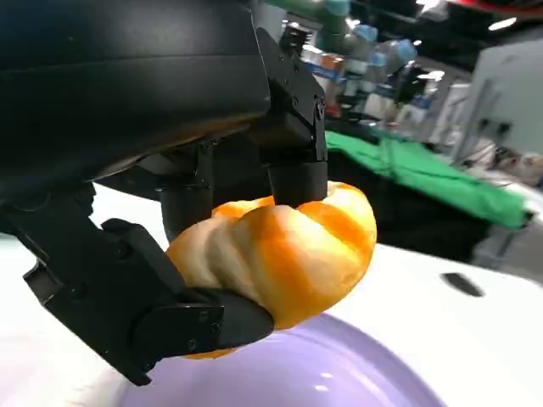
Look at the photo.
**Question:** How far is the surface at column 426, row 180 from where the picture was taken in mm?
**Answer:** 739

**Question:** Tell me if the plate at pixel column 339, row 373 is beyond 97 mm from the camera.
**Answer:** Yes.

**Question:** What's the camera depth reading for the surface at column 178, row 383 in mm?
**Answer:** 200

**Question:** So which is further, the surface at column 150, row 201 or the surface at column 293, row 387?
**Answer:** surface at column 150, row 201

